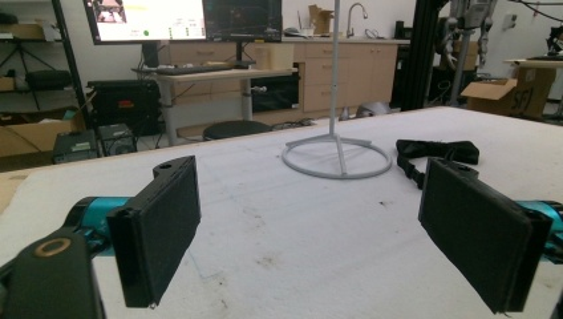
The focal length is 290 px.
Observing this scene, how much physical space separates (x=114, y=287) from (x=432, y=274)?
0.20 m

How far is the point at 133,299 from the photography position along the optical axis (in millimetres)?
69

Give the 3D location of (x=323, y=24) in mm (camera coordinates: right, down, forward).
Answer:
(454, -1470, 3131)

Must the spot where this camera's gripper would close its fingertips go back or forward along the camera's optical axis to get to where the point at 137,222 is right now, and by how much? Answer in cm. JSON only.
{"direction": "back", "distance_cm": 4.9}

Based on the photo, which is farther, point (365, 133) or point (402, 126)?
point (402, 126)

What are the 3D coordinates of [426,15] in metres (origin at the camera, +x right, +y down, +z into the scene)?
(0.675, -0.670, 1.329)

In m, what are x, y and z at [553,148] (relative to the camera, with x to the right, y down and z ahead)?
(0.387, -0.016, 0.408)

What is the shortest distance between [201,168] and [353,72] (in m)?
3.13

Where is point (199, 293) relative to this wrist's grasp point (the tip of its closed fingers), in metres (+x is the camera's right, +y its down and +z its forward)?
(-0.058, 0.072, 0.057)

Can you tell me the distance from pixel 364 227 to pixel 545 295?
0.11 metres

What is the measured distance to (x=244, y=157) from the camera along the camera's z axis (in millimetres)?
376

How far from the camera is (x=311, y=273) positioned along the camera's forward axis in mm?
185

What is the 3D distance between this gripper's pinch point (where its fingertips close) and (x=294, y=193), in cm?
17.3

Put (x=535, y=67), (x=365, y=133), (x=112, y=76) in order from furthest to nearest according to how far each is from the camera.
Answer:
1. (x=112, y=76)
2. (x=535, y=67)
3. (x=365, y=133)

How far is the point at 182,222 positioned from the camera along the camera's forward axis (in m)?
0.09

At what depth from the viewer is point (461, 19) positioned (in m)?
3.14

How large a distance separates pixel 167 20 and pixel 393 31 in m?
3.03

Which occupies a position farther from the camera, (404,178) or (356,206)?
(404,178)

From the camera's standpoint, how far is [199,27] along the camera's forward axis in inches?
65.81

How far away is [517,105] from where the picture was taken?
6.424 feet

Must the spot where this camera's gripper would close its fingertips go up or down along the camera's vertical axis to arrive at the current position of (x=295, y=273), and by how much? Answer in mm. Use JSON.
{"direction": "down", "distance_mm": 66}

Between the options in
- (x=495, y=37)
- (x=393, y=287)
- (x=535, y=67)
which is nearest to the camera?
(x=393, y=287)

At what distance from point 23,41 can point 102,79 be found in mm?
566

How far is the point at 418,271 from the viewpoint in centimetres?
18.6

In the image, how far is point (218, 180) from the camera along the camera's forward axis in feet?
1.02

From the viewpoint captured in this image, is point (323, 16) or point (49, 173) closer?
point (49, 173)

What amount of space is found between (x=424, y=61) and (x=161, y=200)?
1.59 m
